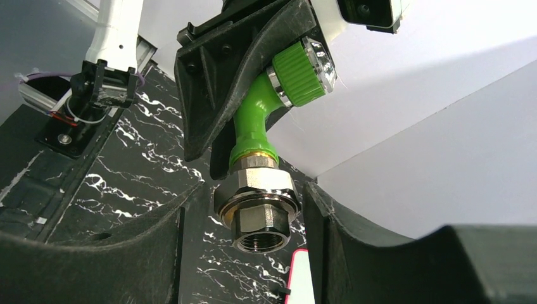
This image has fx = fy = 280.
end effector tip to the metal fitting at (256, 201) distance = 3 centimeters.
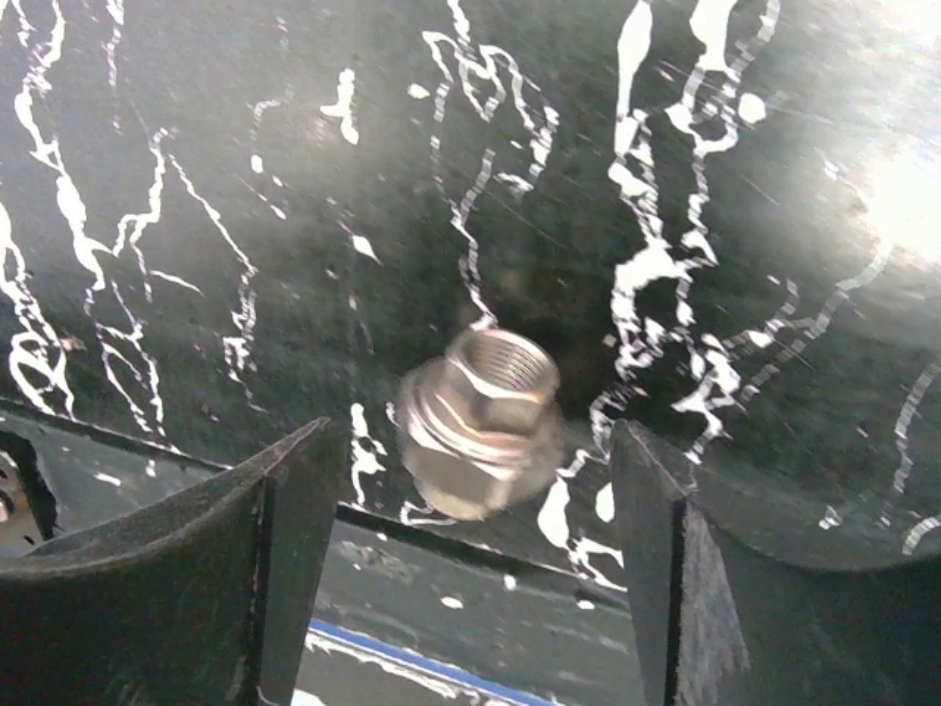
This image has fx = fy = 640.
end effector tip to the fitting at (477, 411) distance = 1 centimeter.
